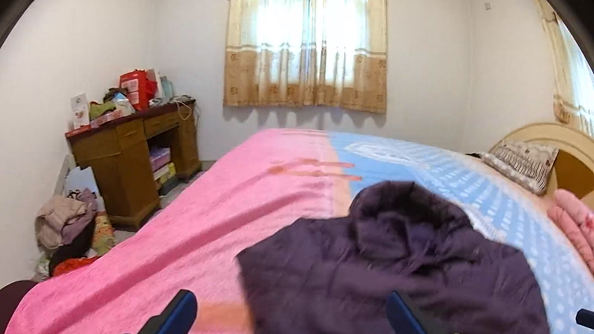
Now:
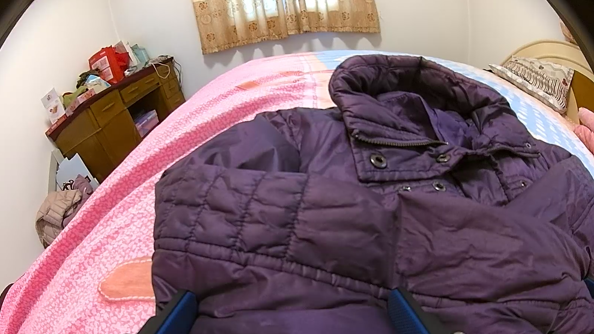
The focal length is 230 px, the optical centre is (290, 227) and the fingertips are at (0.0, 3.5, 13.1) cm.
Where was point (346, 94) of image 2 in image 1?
[360, 221]
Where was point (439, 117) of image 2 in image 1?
[414, 233]
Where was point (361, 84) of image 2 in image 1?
[369, 210]
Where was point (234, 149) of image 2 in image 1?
[288, 247]
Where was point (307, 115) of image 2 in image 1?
[331, 227]
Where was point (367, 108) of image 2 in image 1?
[371, 233]
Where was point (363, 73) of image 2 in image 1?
[372, 201]
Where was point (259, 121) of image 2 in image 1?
[299, 225]
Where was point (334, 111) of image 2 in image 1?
[347, 223]
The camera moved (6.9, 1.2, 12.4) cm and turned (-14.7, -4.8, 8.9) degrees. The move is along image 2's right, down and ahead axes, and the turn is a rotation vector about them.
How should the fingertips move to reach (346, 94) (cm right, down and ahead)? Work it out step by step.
Match in image 1: (360, 221)
Lens distortion: too large to triangulate
Estimated depth ≈ 21.1 cm
Right of the camera ≈ 6.0 cm
Down from the camera ≈ -14.2 cm
From the fingertips = (right, down, depth) - fingertips = (6.0, -14.2, 21.1) - (0.0, 3.5, 13.1) = (6.0, -17.7, 8.0) cm
Would the fingertips close on that exact spot? no
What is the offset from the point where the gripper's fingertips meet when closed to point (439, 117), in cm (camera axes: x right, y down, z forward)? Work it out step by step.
Match in image 1: (414, 233)
Lens distortion: too large to triangulate
Estimated depth ≈ 20.0 cm
Right of the camera ≈ 17.1 cm
Down from the camera ≈ -12.6 cm
From the fingertips = (right, down, depth) - fingertips = (17.1, -12.6, 20.0) - (0.0, 3.5, 13.1) = (17.1, -16.1, 6.9) cm
Would the fingertips close on that exact spot? no
